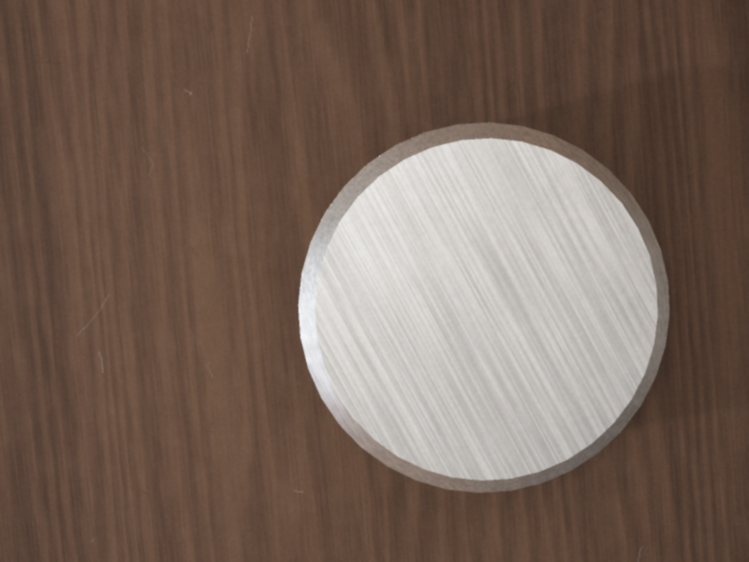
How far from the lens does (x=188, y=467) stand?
232 mm

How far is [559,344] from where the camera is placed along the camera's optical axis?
0.195m

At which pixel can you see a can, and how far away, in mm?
[483,307], 195 mm

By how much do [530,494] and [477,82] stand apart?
11.0cm

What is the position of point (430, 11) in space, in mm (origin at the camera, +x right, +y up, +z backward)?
(14, 70, -226)

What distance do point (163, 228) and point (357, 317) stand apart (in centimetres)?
6.6

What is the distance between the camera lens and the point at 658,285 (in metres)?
0.196

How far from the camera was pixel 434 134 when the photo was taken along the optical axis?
19.6 centimetres

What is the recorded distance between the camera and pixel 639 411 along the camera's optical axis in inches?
9.12

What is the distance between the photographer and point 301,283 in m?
0.198

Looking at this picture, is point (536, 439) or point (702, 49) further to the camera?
point (702, 49)

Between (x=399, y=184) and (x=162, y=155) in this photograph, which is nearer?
(x=399, y=184)

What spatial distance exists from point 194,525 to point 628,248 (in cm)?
13.4

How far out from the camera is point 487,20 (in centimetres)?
22.6

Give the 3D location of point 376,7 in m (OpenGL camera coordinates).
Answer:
(0.001, 0.071, -0.226)

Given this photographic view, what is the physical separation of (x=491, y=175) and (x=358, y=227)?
32 mm

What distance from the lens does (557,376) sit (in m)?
0.196
